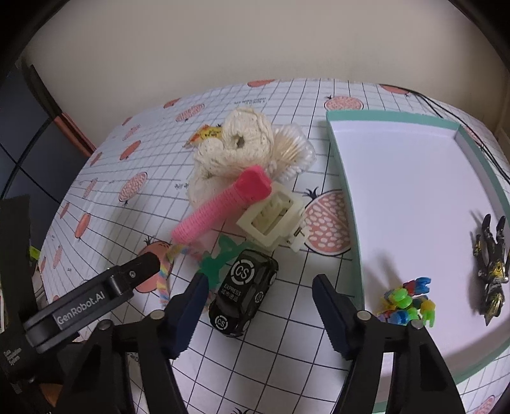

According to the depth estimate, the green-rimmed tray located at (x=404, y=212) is 5.7 inches from the camera.
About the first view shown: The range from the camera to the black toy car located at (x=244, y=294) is 5.1 inches.
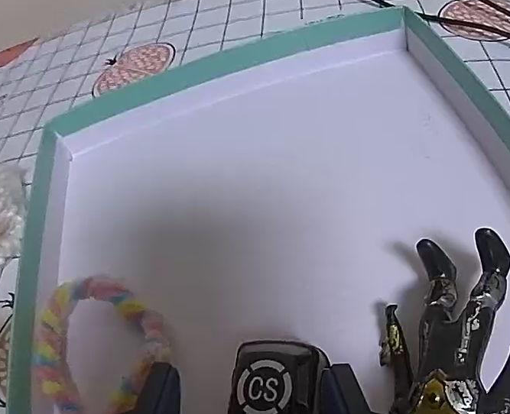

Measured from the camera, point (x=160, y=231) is 8.9 inches away.
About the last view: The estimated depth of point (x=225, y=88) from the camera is 10.7 inches.
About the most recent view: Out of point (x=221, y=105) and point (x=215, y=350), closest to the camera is point (x=215, y=350).
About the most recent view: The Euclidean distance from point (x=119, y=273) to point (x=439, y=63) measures 7.8 inches.
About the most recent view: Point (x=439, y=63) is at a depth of 9.1 inches.
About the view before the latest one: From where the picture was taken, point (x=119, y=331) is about 2.5 inches away.
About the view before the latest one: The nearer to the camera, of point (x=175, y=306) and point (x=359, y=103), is point (x=175, y=306).
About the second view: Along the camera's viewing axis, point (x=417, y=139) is 8.7 inches out.
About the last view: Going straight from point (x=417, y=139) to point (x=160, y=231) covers 5.3 inches.
